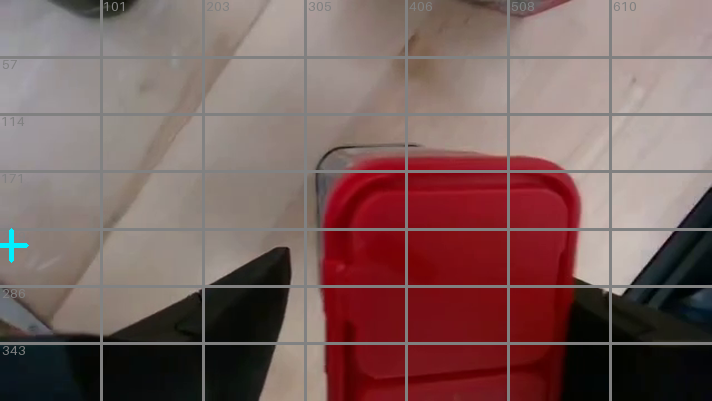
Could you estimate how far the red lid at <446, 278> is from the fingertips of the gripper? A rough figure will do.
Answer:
Approx. 5 cm
